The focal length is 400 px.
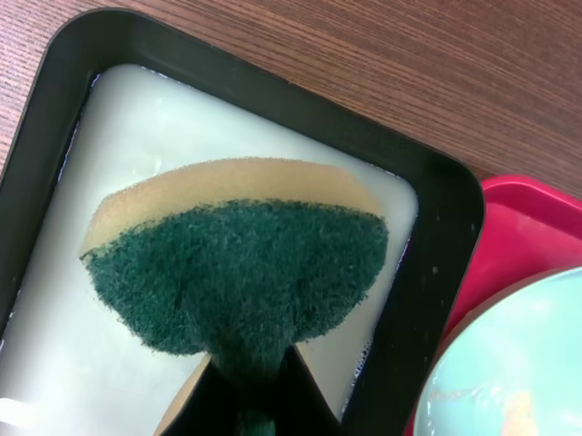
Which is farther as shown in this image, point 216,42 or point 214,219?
point 216,42

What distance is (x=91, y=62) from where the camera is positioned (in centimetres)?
15.2

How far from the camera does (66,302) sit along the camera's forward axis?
0.170 meters

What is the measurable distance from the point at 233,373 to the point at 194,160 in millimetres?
126

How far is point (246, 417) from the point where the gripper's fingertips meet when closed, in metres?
0.020

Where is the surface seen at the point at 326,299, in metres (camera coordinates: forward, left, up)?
(0.078, -0.007, -0.016)

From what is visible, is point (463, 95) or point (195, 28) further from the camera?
point (463, 95)

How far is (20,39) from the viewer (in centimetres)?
15.8

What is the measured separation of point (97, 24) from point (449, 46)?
0.573 ft

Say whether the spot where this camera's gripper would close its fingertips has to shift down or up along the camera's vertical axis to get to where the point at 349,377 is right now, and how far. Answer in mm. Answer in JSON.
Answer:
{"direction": "down", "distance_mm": 50}

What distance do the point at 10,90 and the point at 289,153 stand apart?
4.97 inches

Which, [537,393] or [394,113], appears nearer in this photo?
[394,113]

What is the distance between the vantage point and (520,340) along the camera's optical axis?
0.780 feet

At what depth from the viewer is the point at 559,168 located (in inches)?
9.60

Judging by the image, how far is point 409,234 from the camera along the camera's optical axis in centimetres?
21.2

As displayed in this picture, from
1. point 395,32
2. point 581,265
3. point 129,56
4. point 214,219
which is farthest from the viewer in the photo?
point 581,265

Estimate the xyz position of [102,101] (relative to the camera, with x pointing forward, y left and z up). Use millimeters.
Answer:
(165, 82, 51)

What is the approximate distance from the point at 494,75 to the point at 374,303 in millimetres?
142

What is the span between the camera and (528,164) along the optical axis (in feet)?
0.778

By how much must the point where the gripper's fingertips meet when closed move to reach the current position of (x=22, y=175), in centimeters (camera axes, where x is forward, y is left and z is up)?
(4.0, 8.9, 5.0)

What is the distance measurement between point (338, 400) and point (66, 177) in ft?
0.573

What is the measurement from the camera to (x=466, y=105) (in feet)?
0.728

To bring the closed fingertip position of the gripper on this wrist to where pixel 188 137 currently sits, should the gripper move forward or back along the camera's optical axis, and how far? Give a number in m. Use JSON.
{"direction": "forward", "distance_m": 0.083}

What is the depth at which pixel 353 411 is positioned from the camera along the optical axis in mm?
207

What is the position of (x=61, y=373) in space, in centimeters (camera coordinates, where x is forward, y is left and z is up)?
(17.1, 10.6, -7.2)

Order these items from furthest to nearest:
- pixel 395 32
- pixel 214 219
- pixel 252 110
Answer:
pixel 395 32 > pixel 252 110 > pixel 214 219

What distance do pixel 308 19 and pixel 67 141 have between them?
12.6 centimetres
